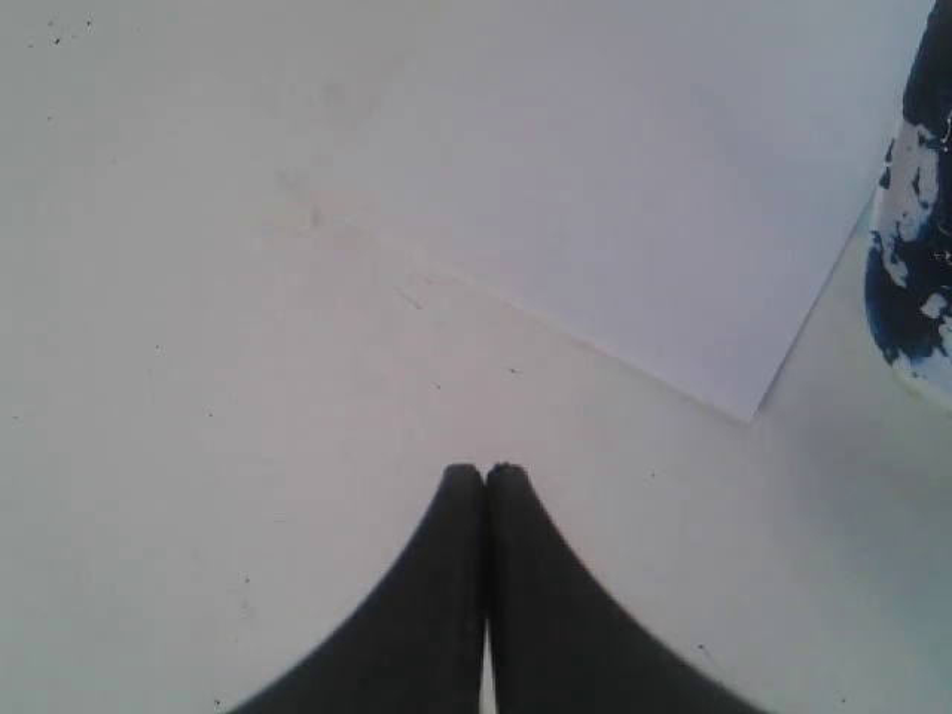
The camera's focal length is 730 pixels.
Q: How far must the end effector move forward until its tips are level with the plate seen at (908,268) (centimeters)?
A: ~14 cm
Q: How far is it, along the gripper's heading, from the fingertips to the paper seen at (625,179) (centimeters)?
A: ~21 cm
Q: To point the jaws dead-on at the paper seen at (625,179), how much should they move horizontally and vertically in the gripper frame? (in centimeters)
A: Right: 6 cm and up: 2 cm
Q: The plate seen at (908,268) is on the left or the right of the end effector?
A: Right
